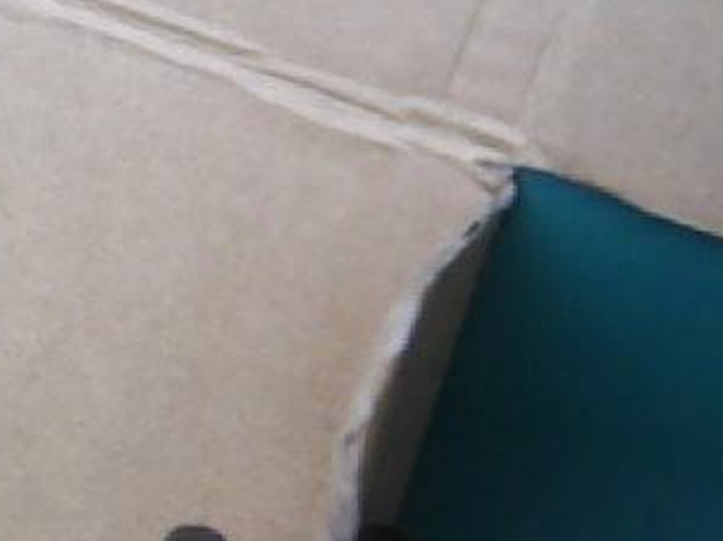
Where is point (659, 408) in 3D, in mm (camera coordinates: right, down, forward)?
(35, 17, 144)

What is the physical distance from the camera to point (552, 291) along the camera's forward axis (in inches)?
5.71

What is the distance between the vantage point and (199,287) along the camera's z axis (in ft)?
0.527

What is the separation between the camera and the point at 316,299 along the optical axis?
15.5 centimetres

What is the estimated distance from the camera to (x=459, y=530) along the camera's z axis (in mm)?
157

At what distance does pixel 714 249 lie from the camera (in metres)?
0.137

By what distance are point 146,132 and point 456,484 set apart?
63mm

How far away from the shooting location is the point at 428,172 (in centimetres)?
14.6

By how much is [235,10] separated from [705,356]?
0.071m

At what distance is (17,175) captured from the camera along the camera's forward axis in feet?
0.545

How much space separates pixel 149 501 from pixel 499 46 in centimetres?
8.4

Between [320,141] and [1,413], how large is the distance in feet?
0.227

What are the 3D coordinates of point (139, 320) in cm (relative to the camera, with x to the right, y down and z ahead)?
(-3.1, 0.7, 16.5)

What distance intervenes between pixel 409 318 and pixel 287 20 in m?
0.040

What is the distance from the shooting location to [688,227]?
0.452 feet

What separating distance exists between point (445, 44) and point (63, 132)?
0.056 meters

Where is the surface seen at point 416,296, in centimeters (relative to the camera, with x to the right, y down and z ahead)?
(0.7, 0.3, 14.8)

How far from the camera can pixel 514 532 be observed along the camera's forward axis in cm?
15.4
